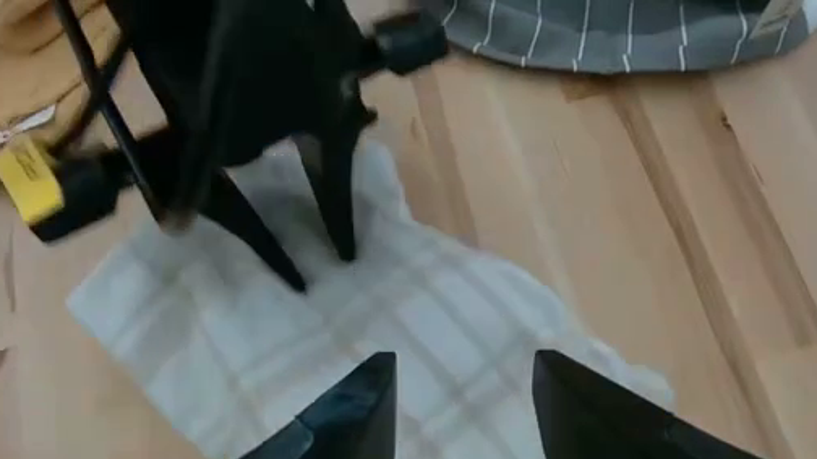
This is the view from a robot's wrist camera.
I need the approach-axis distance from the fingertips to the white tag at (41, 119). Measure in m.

0.243

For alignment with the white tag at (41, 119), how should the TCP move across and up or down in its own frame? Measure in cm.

24.3 left, 4.2 up

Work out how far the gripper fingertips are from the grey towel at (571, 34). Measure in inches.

11.7

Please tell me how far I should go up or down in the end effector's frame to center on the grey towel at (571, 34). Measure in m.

0.091 up

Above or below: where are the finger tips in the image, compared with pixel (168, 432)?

above

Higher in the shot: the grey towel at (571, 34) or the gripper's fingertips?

the grey towel at (571, 34)

